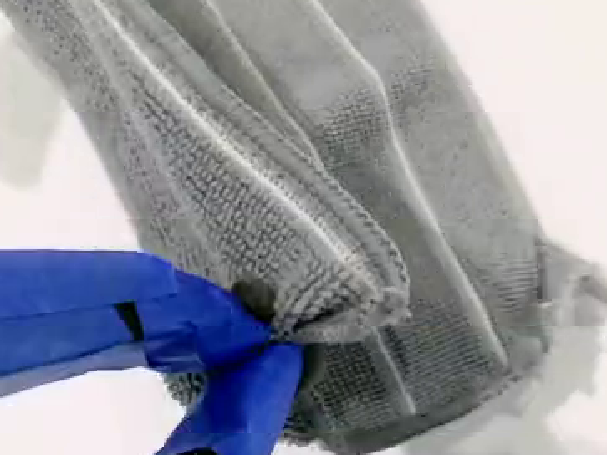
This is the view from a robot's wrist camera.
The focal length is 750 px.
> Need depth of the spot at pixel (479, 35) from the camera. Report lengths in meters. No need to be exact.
~0.21m
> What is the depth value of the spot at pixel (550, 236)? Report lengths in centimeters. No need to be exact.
~20cm
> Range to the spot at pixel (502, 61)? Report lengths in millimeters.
~209mm
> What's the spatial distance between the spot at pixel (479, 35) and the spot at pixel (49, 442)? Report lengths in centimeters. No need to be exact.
~22cm
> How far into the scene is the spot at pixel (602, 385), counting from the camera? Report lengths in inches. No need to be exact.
~8in
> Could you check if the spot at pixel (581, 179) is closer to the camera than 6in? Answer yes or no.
no
